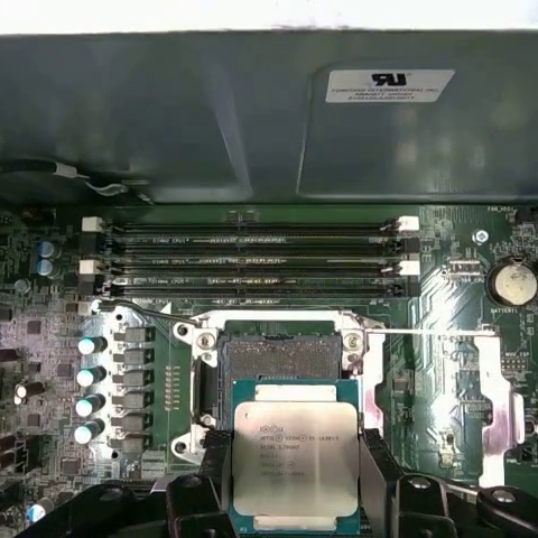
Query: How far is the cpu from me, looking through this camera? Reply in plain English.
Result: About 15.1 centimetres from the camera.
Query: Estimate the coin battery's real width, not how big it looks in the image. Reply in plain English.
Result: Somewhere near 2.3 centimetres.
